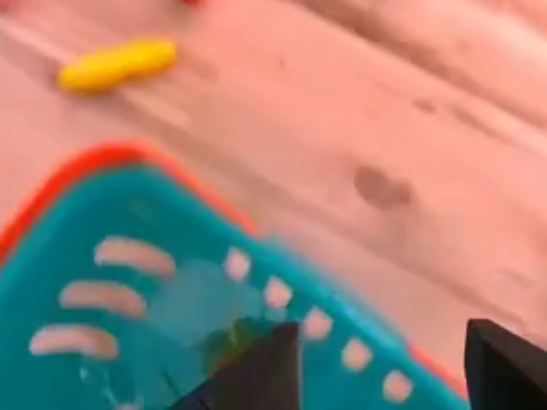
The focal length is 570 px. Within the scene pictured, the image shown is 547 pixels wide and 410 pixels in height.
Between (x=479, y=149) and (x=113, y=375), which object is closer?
(x=479, y=149)

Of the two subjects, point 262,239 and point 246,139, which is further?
point 246,139

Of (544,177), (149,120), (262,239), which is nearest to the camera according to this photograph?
(262,239)

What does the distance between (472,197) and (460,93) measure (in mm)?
55

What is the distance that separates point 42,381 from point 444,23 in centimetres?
27.1

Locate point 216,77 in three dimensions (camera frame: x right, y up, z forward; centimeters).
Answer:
(-3.0, 6.9, 32.1)

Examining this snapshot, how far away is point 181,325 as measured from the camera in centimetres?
30.9

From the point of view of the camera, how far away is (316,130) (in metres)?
0.307

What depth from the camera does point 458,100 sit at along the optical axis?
29.4 centimetres

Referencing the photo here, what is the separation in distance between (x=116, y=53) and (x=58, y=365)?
16.5 centimetres

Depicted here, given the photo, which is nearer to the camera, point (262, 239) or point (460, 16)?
point (262, 239)

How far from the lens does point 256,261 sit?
0.670ft

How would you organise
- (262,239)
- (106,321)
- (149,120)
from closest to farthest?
(262,239), (106,321), (149,120)

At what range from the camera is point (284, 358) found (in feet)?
0.283

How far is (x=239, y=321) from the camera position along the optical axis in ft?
0.982

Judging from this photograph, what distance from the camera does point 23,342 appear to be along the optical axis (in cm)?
26.1

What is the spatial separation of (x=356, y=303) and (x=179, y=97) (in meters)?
0.149

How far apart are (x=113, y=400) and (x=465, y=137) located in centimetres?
23.5

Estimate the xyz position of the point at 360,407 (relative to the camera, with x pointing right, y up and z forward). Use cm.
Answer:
(4.6, -10.6, 28.8)

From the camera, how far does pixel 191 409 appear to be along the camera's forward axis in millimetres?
70

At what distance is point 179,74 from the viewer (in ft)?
1.067

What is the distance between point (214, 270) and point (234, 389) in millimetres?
234

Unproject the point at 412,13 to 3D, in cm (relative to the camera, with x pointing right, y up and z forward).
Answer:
(7.5, 10.2, 30.3)
